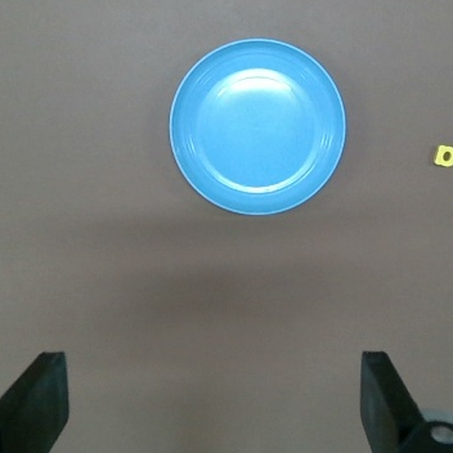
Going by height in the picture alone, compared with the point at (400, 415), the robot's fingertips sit higher.
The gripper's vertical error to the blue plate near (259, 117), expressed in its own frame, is 9cm up.
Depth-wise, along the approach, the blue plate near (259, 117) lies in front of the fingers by 42cm.
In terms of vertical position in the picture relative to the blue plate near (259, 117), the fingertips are further down.
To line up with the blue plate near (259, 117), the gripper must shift right.
